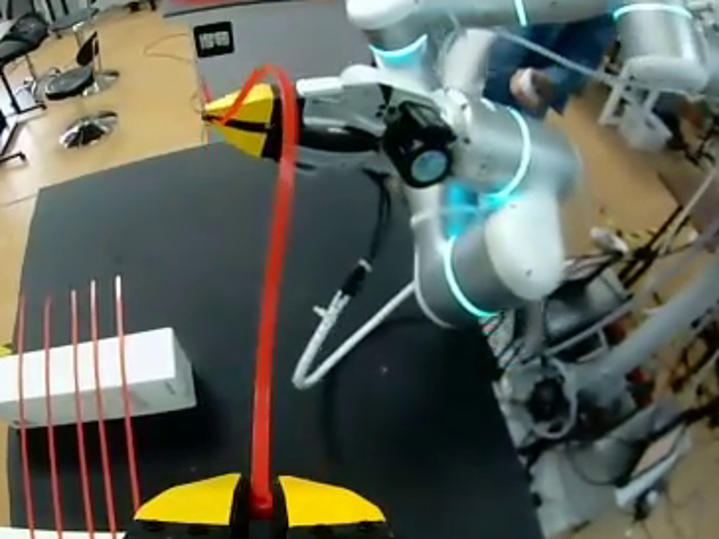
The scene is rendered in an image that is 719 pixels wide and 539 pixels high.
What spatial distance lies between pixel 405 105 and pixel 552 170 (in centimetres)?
19.9

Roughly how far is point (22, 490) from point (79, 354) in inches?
9.09

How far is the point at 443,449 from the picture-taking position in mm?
498

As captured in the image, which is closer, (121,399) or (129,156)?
(121,399)

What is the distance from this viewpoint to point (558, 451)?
3.759 feet

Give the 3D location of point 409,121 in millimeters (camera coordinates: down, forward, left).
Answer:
(-115, 314, -43)

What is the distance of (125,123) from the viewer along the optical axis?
2.091 metres

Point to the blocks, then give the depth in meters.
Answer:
[85,378], 0.374 meters

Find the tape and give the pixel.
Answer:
(273, 287)

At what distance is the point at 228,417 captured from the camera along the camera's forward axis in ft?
1.584

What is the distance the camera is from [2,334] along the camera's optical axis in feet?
3.974

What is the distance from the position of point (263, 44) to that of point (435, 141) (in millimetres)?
1560

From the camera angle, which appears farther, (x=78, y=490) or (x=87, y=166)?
(x=87, y=166)

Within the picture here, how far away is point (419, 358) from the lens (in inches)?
22.42

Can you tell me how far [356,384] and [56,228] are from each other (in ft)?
1.989

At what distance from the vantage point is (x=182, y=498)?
0.253ft

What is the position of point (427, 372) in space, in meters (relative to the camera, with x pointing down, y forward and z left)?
(0.138, 0.559, -0.097)

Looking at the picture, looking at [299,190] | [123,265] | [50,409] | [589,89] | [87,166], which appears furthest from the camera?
[589,89]

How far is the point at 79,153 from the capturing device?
6.276 feet
